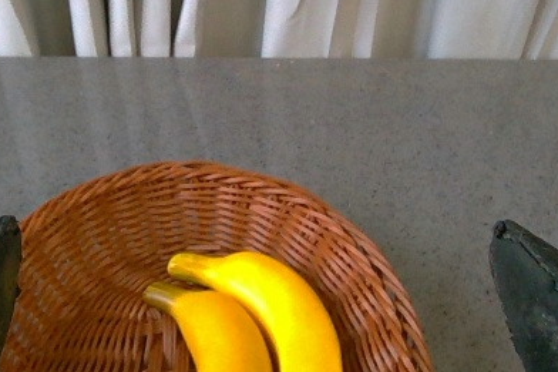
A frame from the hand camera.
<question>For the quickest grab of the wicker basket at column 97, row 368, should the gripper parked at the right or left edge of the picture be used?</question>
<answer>Left</answer>
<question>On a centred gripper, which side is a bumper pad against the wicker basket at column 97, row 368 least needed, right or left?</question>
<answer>Right</answer>
